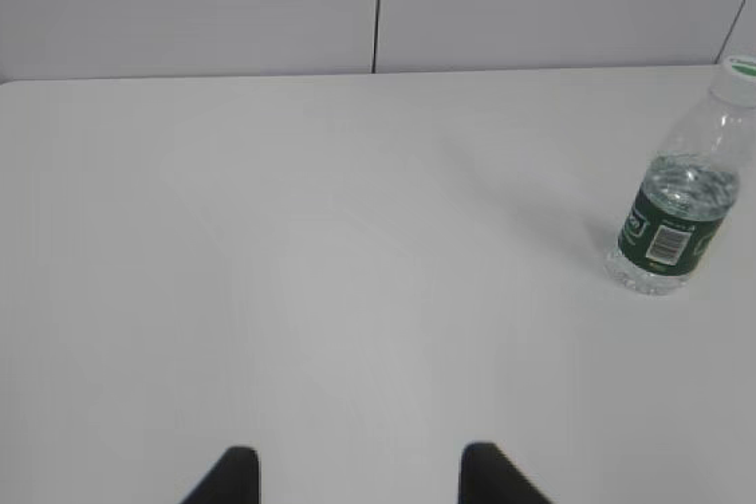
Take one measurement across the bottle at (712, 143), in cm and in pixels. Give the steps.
Physical size ≈ 17.4 cm
Opposite edges: (638, 291), (755, 58)
Apparent size = √((755 − 638)² + (291 − 58)²) = 261 px
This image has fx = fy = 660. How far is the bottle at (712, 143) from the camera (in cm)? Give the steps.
Depth = focal length × physical size ÷ apparent size = 660 × 17.4 ÷ 261 = 44.0 cm
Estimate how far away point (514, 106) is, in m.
0.68
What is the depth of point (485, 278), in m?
0.51
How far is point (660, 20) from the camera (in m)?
0.73
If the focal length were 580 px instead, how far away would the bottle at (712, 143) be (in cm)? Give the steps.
Depth = focal length × physical size ÷ apparent size = 580 × 17.4 ÷ 261 = 38.7 cm
